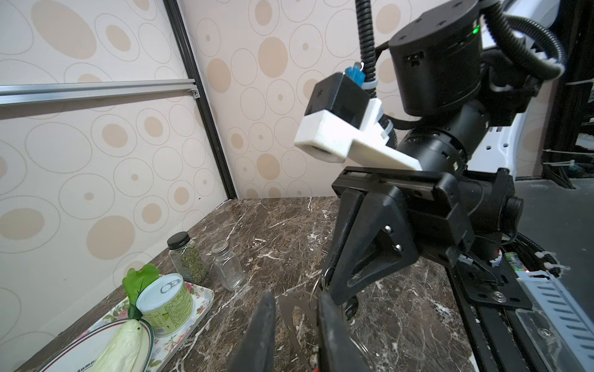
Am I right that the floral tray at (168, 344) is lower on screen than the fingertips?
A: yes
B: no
A

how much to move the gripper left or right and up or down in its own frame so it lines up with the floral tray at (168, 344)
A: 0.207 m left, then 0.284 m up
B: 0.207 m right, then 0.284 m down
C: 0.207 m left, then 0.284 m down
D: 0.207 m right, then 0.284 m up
C

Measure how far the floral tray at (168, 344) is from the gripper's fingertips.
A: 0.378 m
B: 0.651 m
A

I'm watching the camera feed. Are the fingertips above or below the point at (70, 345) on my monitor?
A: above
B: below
A

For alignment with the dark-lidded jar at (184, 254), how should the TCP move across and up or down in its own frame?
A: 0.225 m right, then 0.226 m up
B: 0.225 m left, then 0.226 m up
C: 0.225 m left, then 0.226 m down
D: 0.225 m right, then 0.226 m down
C

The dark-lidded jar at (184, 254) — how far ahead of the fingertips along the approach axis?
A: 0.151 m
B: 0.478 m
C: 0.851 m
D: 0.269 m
D

